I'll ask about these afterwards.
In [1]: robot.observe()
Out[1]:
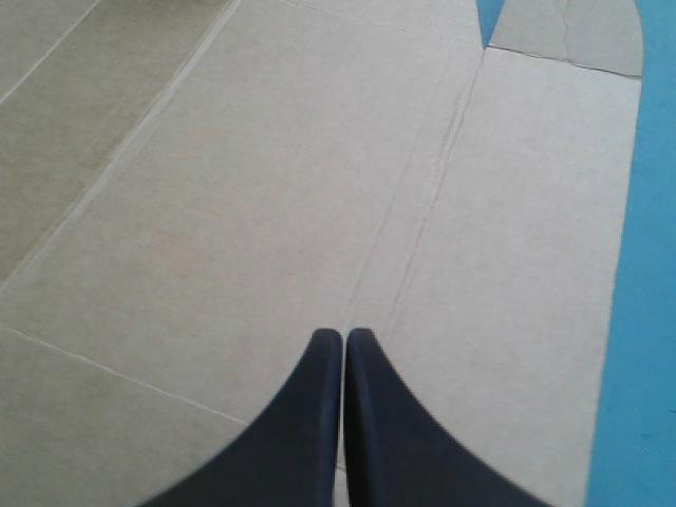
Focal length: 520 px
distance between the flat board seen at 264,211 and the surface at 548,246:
15.1 centimetres
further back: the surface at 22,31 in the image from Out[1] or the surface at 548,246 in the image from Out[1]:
The surface at 22,31 in the image from Out[1]
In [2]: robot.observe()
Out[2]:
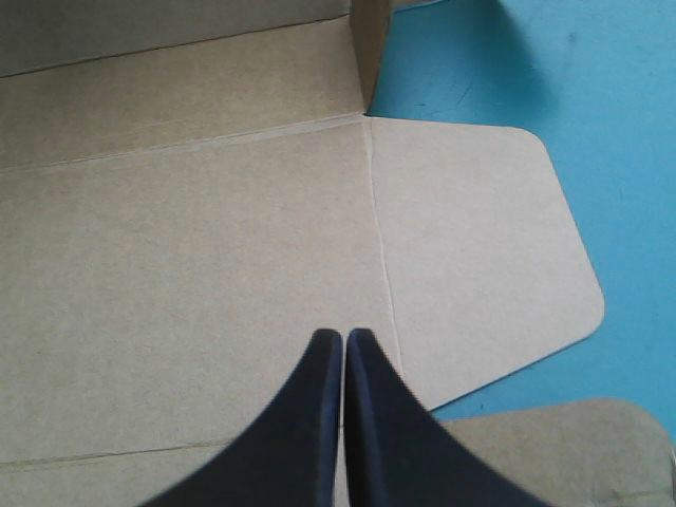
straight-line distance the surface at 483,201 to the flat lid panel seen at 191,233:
16.1 centimetres
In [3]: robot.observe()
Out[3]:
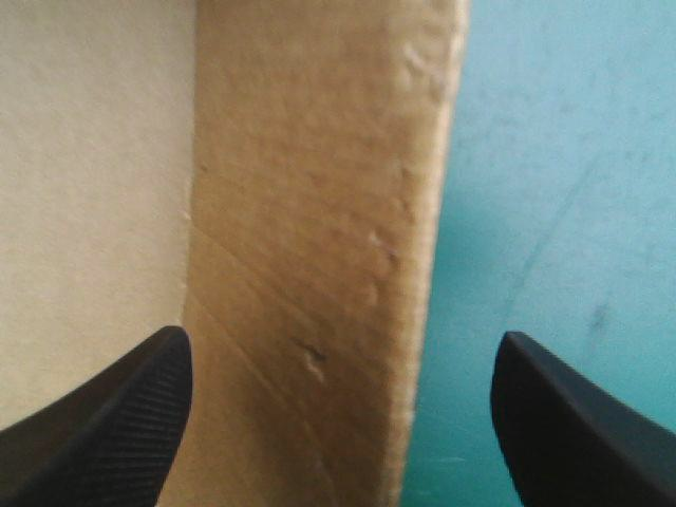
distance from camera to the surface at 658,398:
18.6 centimetres
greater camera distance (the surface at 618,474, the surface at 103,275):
The surface at 103,275
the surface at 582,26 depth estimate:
16.9 centimetres
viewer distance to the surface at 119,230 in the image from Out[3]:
19.1 centimetres
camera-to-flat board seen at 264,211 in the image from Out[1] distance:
28.4 centimetres
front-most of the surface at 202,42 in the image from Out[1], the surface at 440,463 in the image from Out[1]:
The surface at 440,463 in the image from Out[1]
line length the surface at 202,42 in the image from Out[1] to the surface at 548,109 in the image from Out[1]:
22.9 centimetres
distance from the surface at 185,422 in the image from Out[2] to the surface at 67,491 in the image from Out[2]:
5.6 centimetres
